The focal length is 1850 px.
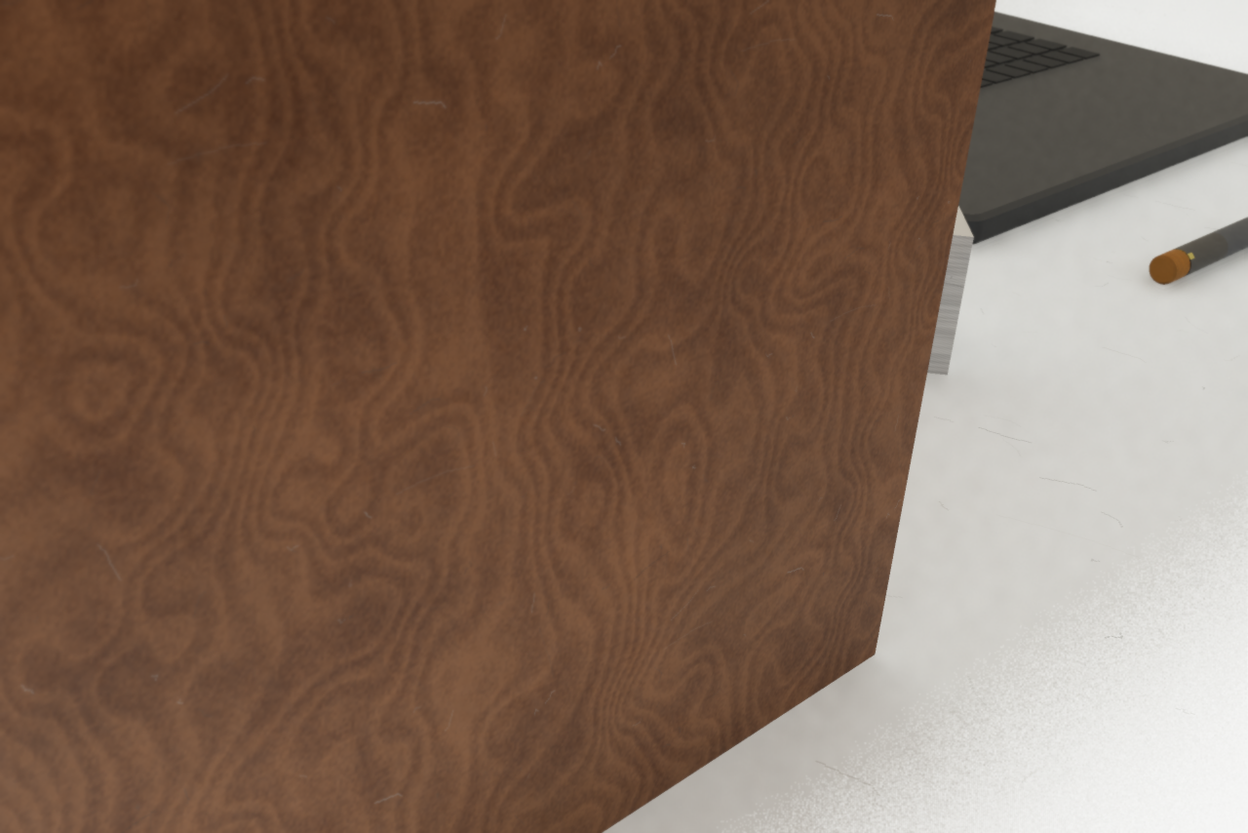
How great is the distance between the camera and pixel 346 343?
247mm

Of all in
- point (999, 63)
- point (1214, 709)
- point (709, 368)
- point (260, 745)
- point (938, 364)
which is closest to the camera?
point (260, 745)

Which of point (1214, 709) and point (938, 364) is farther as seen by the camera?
point (938, 364)

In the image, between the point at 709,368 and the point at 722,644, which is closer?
the point at 709,368

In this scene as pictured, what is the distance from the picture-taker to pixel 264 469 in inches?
9.57

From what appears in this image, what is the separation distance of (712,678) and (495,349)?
11.2cm

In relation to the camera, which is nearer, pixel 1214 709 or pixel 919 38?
pixel 919 38

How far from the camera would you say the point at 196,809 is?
0.26 m

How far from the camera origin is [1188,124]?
2.764 feet

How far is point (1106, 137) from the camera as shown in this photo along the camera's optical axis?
0.81m

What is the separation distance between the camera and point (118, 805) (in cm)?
24.3

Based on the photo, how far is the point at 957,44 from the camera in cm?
34.8

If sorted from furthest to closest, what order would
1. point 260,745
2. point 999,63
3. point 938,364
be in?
point 999,63
point 938,364
point 260,745

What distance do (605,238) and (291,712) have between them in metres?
0.09

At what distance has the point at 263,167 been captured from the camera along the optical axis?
0.738 ft

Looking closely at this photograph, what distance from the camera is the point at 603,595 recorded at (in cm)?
31.8

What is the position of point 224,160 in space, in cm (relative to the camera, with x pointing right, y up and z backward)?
(-4.7, 3.0, -22.0)

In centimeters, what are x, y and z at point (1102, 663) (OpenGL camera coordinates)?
(10.9, -5.6, -42.1)

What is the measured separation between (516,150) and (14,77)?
0.08m

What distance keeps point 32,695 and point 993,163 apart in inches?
23.04

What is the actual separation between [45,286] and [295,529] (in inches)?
2.29

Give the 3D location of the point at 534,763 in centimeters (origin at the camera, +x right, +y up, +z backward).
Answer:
(-1.5, -6.0, -32.0)

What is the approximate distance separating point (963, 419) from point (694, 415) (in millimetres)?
236
